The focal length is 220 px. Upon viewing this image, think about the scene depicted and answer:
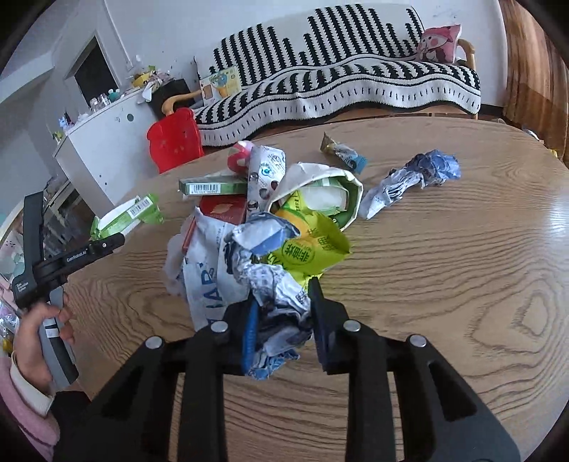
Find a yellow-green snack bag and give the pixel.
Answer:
(309, 245)

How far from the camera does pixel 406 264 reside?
154 millimetres

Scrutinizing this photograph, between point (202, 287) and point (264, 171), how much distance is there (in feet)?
0.416

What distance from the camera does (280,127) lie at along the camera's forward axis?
34.88 inches

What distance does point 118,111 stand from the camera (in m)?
0.995

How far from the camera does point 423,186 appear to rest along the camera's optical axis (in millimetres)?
187

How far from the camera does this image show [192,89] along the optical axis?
1.408 m

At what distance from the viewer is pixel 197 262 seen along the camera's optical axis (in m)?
0.140

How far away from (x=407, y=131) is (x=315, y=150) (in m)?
0.164

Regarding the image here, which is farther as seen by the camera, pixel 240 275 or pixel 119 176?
pixel 119 176

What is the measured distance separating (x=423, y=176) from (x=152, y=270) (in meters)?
0.337

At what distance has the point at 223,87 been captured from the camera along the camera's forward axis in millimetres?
1171

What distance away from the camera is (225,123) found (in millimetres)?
902

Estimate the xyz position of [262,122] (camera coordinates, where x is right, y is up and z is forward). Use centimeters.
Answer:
(-9.8, 49.9, 88.1)

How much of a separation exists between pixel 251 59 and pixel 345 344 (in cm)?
157.0

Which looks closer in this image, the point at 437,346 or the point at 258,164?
the point at 437,346

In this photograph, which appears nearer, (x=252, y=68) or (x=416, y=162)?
(x=416, y=162)

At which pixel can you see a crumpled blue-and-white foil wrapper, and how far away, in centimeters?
[274,284], 9.7 centimeters

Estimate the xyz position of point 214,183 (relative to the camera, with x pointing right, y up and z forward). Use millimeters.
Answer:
(-74, 53, 216)
